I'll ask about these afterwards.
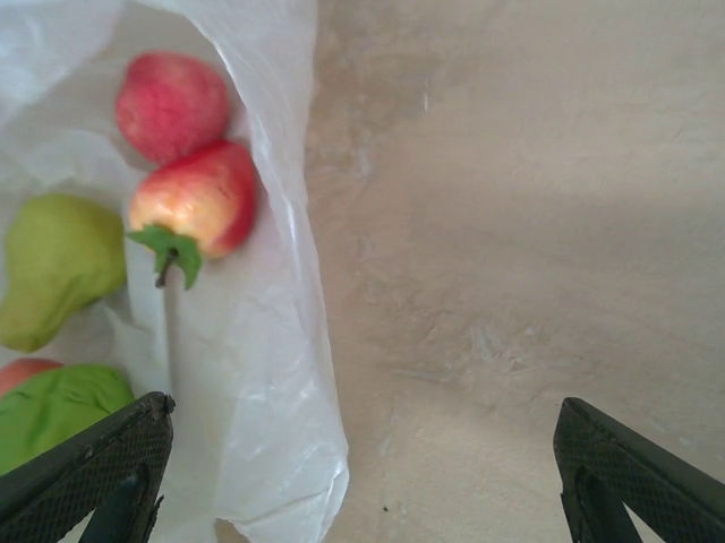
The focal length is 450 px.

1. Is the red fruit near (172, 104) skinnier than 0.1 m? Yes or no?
Yes
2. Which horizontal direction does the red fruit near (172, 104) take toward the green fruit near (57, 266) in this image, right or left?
Left
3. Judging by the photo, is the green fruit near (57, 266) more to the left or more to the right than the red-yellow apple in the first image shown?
Left
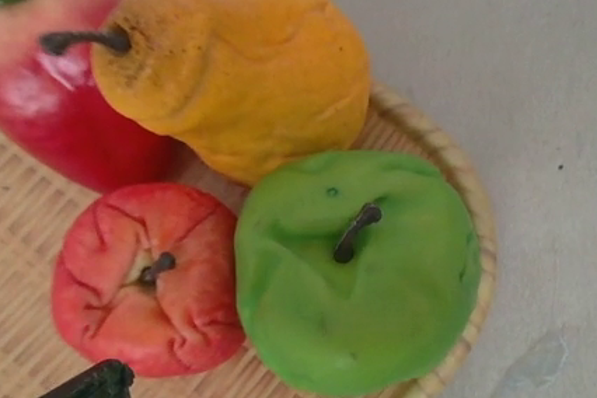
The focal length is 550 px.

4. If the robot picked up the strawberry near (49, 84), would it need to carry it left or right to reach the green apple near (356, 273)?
Right
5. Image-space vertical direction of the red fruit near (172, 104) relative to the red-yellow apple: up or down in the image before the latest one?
Up
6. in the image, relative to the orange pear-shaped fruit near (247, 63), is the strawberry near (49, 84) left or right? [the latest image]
Left
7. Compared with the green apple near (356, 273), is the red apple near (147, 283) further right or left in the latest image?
Left
